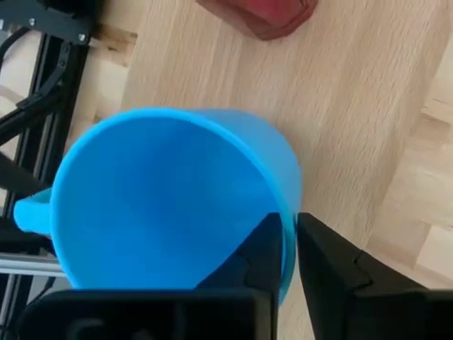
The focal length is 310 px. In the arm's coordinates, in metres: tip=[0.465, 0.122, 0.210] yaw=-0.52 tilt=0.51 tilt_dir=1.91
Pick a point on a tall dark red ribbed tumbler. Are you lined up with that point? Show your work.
Tall dark red ribbed tumbler: pixel (267, 19)
Spot straight below the gripper: (329, 200)
Offset right in the picture ≈ -0.028 m
Offset up in the picture ≈ 0.096 m
Picture right, in the arm's axes = (cos(yaw), sin(yaw)) = (cos(-0.52), sin(-0.52)) = (0.868, -0.497)
Picture up, in the arm's axes = (-sin(yaw), cos(yaw)) = (0.497, 0.868)
Move = offset right * picture right + offset up * picture up = -0.028 * (0.868, -0.497) + 0.096 * (0.497, 0.868) = (0.023, 0.097) m
New position = tip + move = (0.465, 0.122) + (0.023, 0.097) = (0.488, 0.219) m
Length of the move = sqrt(0.023^2 + 0.097^2) = 0.100 m
Lined up (within 0.02 m)? 0.100 >= 0.02, so no
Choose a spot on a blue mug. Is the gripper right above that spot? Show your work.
Blue mug: pixel (137, 212)
Spot straight below the gripper: (329, 200)
Offset right in the picture ≈ -0.074 m
Offset up in the picture ≈ -0.002 m
Picture right, in the arm's axes = (cos(yaw), sin(yaw)) = (cos(-0.52), sin(-0.52)) = (0.868, -0.497)
Picture up, in the arm's axes = (-sin(yaw), cos(yaw)) = (0.497, 0.868)
Move = offset right * picture right + offset up * picture up = -0.074 * (0.868, -0.497) + (-0.002) * (0.497, 0.868) = (-0.065, 0.035) m
New position = tip + move = (0.465, 0.122) + (-0.065, 0.035) = (0.400, 0.157) m
Length of the move = sqrt((-0.065)^2 + 0.035^2) = 0.074 m
Lined up (within 0.02 m)? 0.074 >= 0.02, so no
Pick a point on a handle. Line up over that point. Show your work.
Handle: pixel (32, 208)
Spot straight below the gripper: (329, 200)
Offset right in the picture ≈ -0.106 m
Offset up in the picture ≈ 0.002 m
Picture right, in the arm's axes = (cos(yaw), sin(yaw)) = (cos(-0.52), sin(-0.52)) = (0.868, -0.497)
Picture up, in the arm's axes = (-sin(yaw), cos(yaw)) = (0.497, 0.868)
Move = offset right * picture right + offset up * picture up = -0.106 * (0.868, -0.497) + 0.002 * (0.497, 0.868) = (-0.091, 0.054) m
New position = tip + move = (0.465, 0.122) + (-0.091, 0.054) = (0.374, 0.176) m
Length of the move = sqrt((-0.091)^2 + 0.054^2) = 0.106 m
Already lined up (within 0.02 m)? 0.106 >= 0.02, so no
